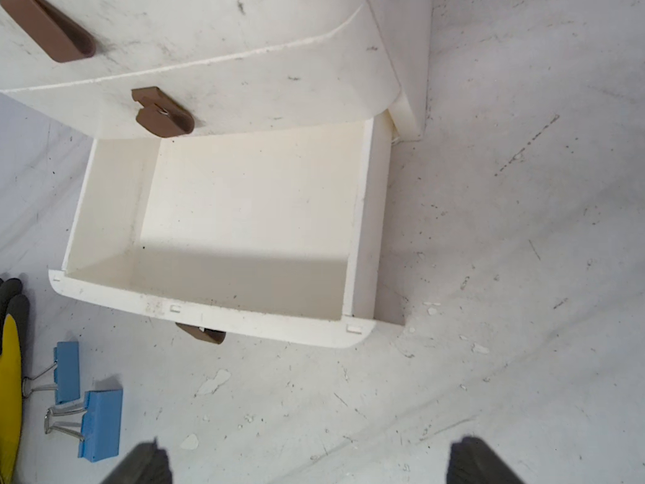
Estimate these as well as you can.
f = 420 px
The sideways correction needed to align the end effector with the open bottom drawer at x=217, y=312 is 5.6 cm left.
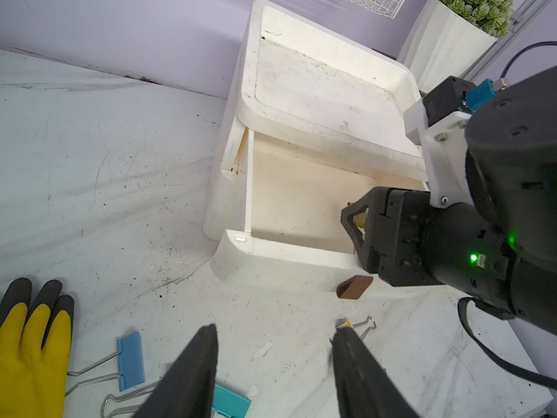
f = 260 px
The sideways correction needed to align the end effector with the blue clip at x=130, y=359 is 17.5 cm left.
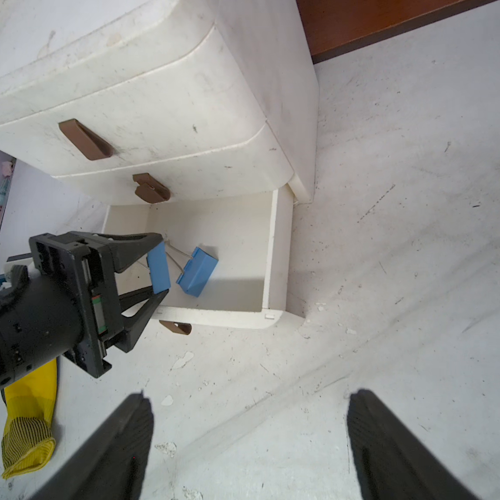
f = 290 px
The sideways correction needed to align the end effector with the held clip is 9.1 cm left.
